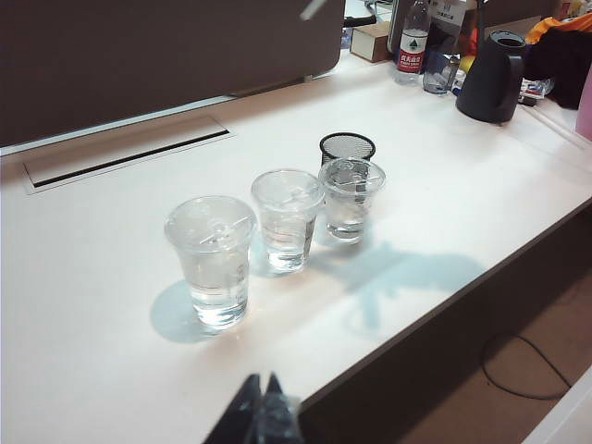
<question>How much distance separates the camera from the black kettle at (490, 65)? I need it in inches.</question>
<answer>Around 36.7 in.</answer>
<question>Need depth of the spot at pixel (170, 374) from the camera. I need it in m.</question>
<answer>Around 0.468 m.</answer>
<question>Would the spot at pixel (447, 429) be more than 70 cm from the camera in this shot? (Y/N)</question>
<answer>Y.</answer>
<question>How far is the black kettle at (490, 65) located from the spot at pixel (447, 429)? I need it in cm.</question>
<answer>Around 95.7 cm.</answer>
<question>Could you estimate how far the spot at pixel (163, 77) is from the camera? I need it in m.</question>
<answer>Around 0.874 m.</answer>
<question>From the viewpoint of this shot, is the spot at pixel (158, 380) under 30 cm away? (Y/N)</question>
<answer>N.</answer>
